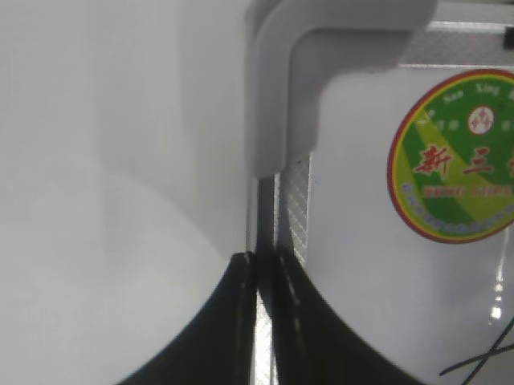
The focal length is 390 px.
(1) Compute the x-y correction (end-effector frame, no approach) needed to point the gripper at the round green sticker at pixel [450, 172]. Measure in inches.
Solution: 2.3 to the right; 1.3 up
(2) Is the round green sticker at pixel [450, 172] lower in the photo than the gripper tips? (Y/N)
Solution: N
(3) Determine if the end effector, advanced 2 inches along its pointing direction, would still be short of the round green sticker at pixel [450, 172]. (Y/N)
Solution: N
